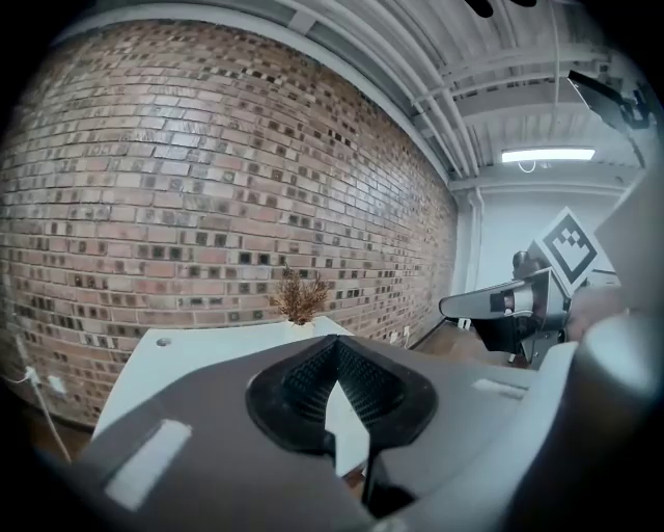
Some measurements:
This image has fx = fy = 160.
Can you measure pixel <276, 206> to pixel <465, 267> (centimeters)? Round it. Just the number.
332

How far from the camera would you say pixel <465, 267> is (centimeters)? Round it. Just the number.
246

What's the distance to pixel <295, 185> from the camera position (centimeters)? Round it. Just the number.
65

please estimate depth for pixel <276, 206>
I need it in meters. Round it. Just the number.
0.61

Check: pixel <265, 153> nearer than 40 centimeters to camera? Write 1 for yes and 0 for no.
0

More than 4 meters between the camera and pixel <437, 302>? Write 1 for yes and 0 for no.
0

